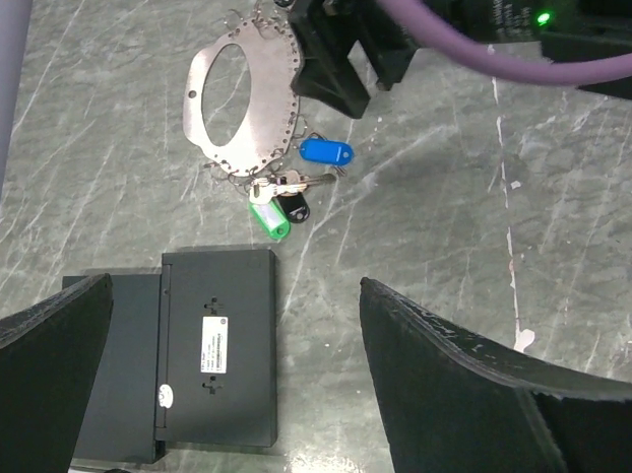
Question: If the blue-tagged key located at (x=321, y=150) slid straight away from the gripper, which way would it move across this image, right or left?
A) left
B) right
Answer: B) right

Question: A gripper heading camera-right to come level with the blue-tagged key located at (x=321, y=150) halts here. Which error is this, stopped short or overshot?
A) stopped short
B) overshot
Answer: A) stopped short

